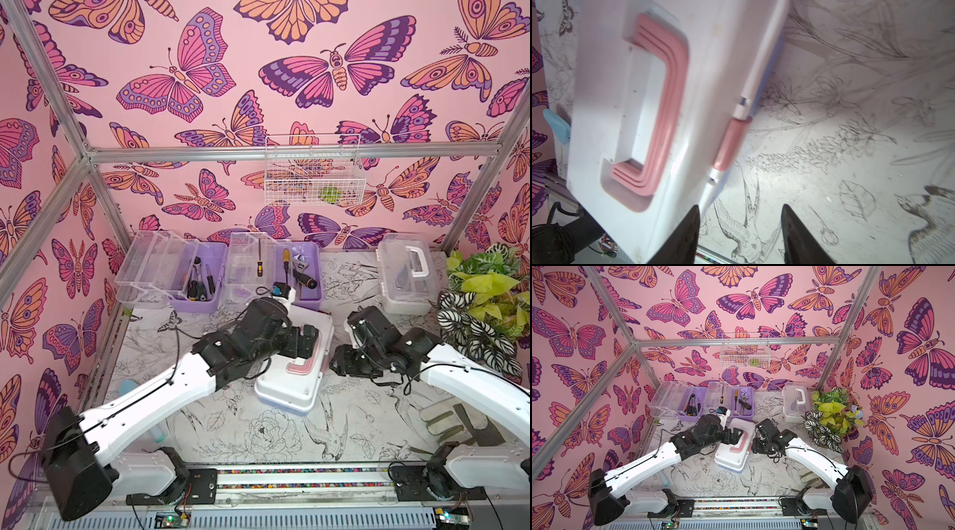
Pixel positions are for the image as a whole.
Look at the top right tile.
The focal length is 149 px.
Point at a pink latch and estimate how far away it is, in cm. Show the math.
Position in the image: (731, 144)
Edges: (719, 170), (741, 120)
Size in the image = √((741 - 719)² + (170 - 120)²) = 55 px
Physical size ≈ 5.0 cm
Distance from the camera = focal length × physical size / size in the image = 149 × 5.0 / 55 = 13.5 cm
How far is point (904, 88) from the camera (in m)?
0.15
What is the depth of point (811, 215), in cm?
19.8
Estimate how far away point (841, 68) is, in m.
0.17
